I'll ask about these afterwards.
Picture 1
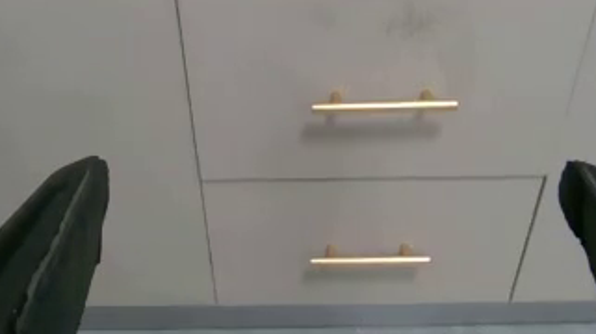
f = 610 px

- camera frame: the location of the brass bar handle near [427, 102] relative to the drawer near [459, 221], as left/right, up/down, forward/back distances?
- left: 0.066 meters, up: 0.131 meters, back: 0.118 meters
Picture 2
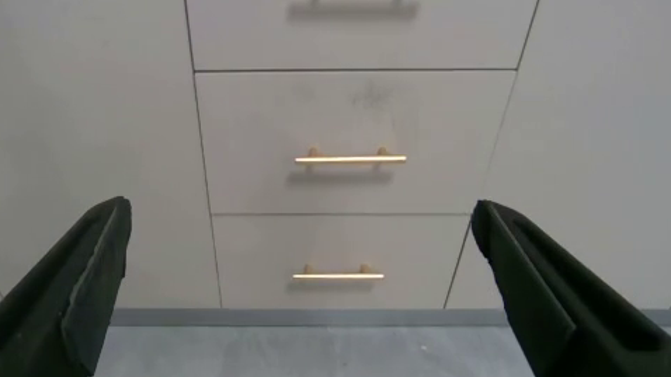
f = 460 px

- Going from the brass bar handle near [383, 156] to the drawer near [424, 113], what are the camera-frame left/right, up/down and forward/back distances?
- right: 0.044 meters, up: 0.050 meters, back: 0.040 meters
